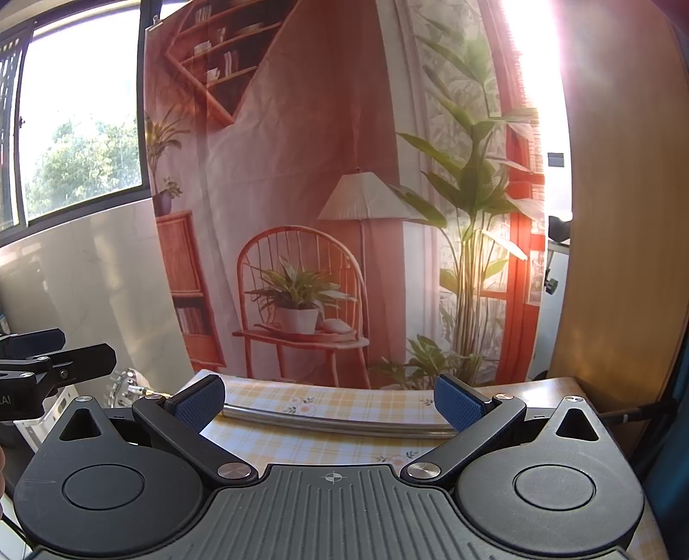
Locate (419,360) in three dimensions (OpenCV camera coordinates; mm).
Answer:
(262, 174, 920)

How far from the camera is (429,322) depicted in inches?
34.14

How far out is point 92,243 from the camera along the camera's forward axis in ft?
3.59

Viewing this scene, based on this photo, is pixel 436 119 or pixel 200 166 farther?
pixel 200 166

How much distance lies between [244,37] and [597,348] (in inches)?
48.13

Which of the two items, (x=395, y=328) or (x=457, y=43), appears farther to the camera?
(x=395, y=328)

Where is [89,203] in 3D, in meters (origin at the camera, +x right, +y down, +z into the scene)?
(-1.101, -0.449, 1.124)

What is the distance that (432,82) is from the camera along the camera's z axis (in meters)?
0.63

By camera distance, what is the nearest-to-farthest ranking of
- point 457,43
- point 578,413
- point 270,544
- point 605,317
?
point 270,544 → point 578,413 → point 605,317 → point 457,43

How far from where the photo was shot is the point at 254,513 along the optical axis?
4.6 cm

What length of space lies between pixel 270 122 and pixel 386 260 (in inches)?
19.68

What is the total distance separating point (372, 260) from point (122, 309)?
112.3 centimetres

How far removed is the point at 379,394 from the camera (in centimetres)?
65.2

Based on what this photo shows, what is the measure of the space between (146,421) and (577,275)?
0.75 meters

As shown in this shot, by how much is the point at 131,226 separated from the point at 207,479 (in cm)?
142.2

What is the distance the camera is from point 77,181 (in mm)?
1159

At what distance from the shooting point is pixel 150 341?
1329 mm

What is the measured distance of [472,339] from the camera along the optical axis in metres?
0.83

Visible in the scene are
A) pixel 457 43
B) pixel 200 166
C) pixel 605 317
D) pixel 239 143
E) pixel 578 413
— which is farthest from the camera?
pixel 200 166

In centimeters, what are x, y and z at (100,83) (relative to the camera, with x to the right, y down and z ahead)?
(-117.9, -112.0, 104.0)

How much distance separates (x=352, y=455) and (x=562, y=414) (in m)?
0.48

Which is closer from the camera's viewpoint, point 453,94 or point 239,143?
point 453,94

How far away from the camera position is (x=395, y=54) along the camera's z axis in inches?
24.44
